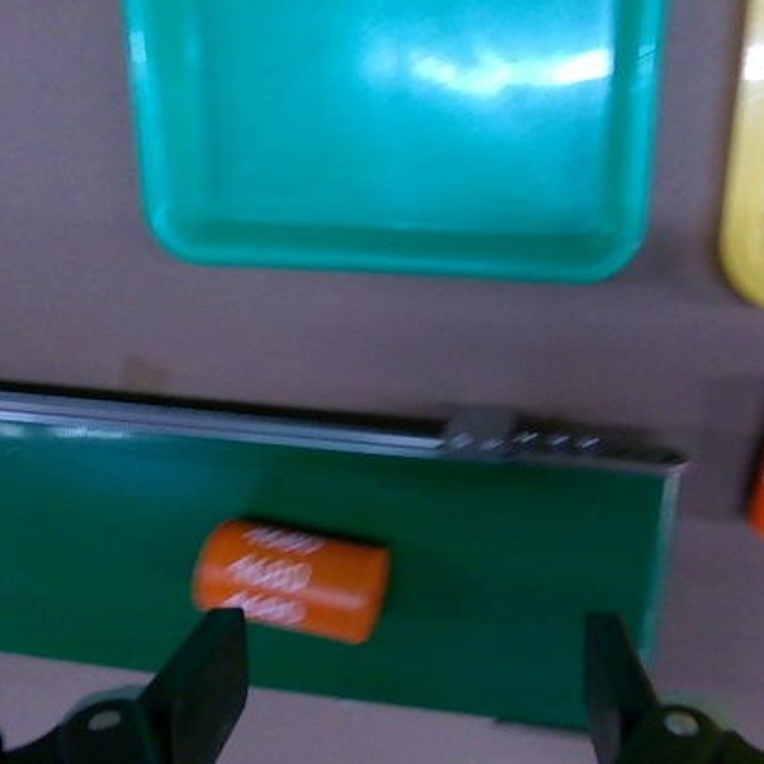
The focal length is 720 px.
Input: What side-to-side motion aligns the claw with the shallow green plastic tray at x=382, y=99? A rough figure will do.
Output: Left 3 cm.
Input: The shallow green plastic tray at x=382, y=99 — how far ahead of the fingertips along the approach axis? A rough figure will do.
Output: Approx. 22 cm.
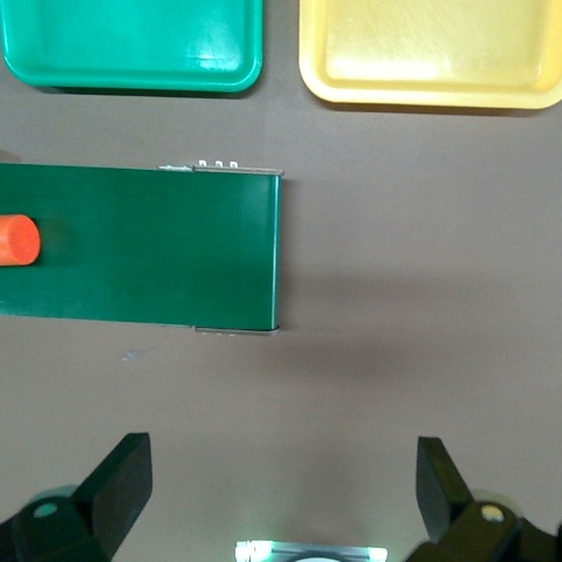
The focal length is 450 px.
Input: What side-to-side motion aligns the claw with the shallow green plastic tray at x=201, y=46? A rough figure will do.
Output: Left 10 cm.
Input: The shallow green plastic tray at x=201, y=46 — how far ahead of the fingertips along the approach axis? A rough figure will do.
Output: Approx. 32 cm.
